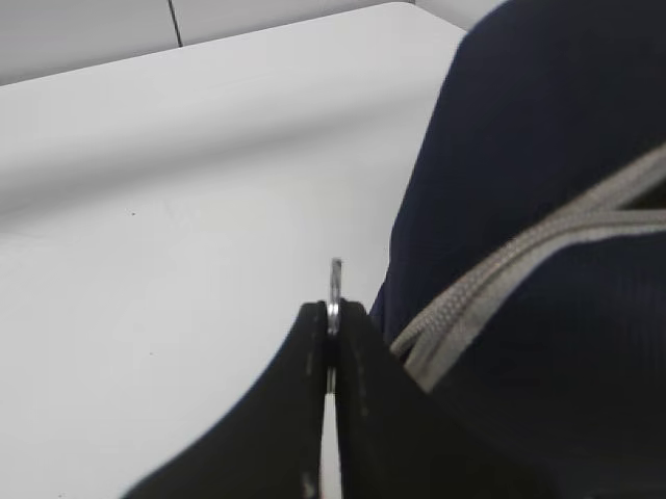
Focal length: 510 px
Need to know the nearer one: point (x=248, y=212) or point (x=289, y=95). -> Point (x=248, y=212).
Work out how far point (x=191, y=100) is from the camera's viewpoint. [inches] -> Approximately 22.4 inches.
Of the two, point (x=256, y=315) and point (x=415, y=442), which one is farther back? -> Point (x=256, y=315).
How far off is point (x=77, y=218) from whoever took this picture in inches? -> Approximately 16.4 inches.
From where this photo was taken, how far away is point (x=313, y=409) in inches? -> Approximately 3.0 inches.
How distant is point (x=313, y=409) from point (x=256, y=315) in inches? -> Approximately 10.3 inches.
